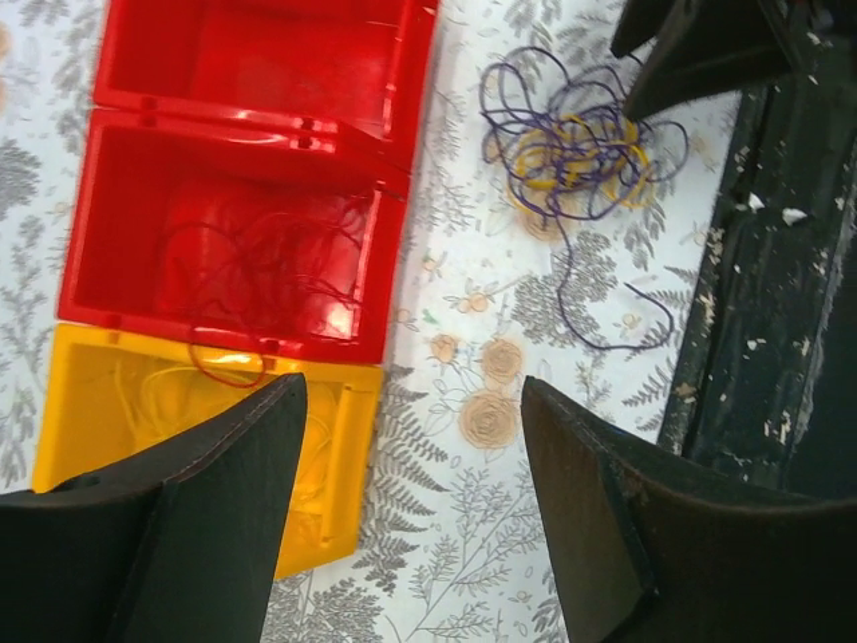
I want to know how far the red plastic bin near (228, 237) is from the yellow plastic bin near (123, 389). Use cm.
12.0
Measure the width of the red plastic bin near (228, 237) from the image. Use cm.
11.8
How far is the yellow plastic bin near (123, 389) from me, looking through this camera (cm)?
33.7
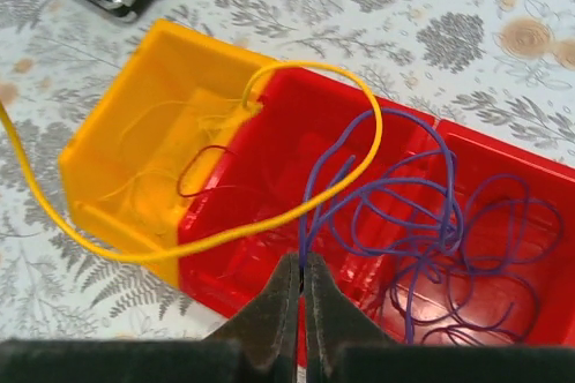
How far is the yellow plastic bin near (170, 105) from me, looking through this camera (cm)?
40.5
